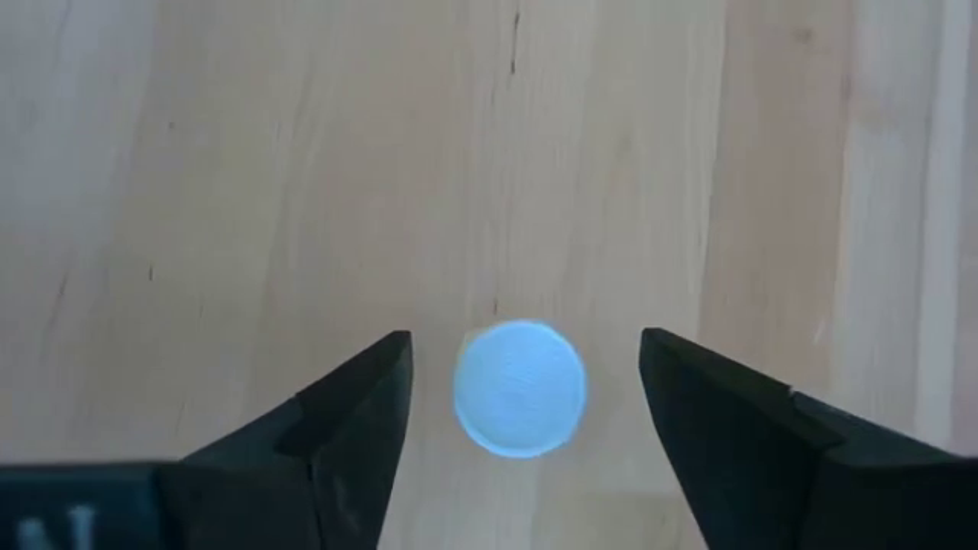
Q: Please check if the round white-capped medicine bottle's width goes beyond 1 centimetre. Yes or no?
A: Yes.
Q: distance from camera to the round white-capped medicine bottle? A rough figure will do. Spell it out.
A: Nine centimetres.
